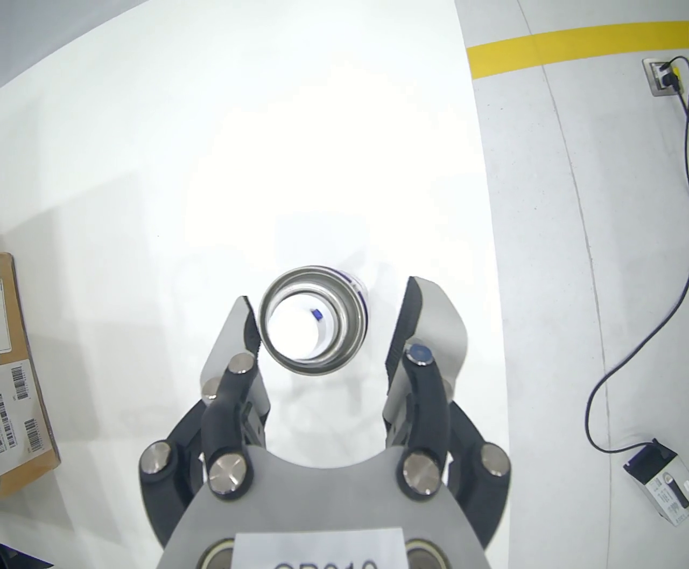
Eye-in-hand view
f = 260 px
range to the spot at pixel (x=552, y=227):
67 cm
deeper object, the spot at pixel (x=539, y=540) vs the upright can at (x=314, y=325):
the spot at pixel (x=539, y=540)
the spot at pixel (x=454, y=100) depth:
17 cm
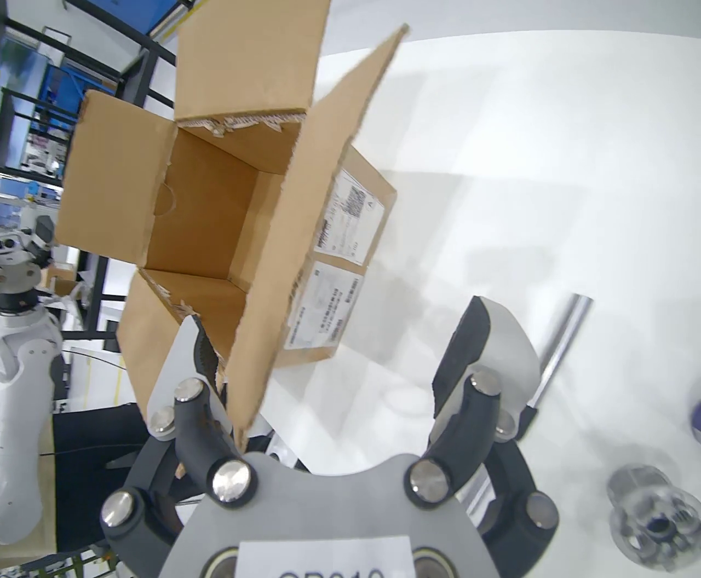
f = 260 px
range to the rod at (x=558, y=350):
22 cm
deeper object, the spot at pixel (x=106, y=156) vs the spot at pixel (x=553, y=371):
the spot at pixel (x=106, y=156)
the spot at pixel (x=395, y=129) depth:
34 cm
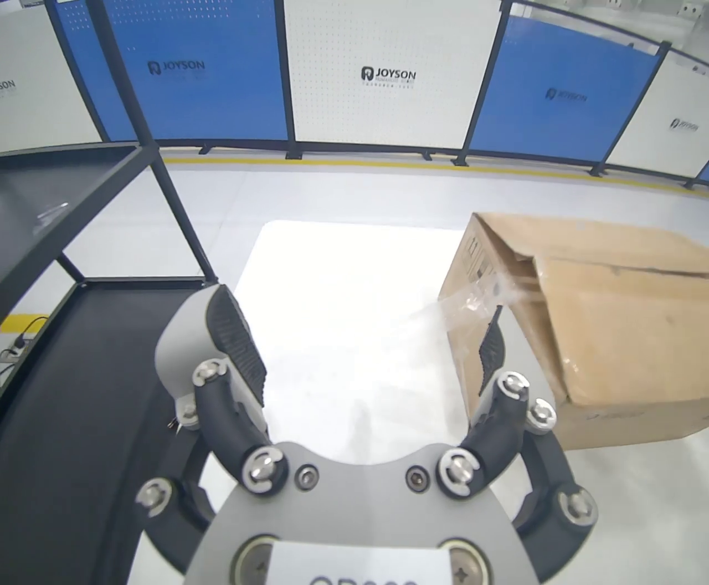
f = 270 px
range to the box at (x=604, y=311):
21 cm
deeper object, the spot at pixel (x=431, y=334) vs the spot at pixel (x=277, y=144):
the spot at pixel (x=277, y=144)
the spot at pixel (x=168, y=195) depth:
50 cm
